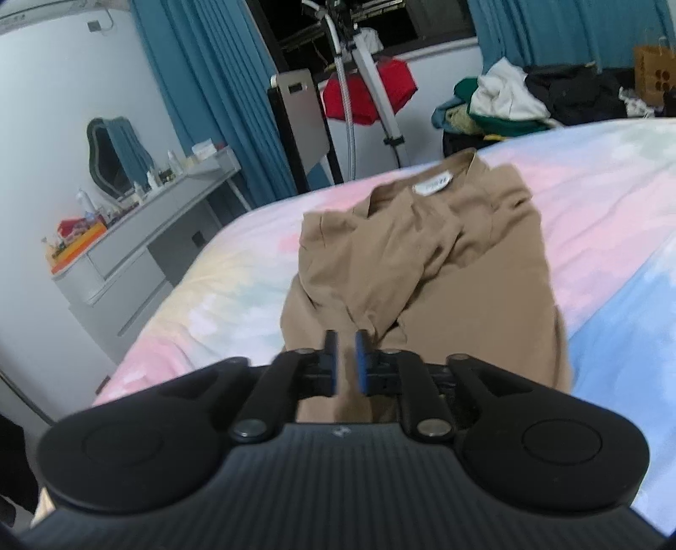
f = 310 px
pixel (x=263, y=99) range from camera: 158.6 centimeters.
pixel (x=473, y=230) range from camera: 27.7 centimeters.
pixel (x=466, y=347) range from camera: 16.7 centimeters.
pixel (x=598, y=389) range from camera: 14.1 centimeters.
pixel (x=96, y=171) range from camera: 115.5 centimeters.
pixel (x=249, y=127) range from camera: 170.8 centimeters.
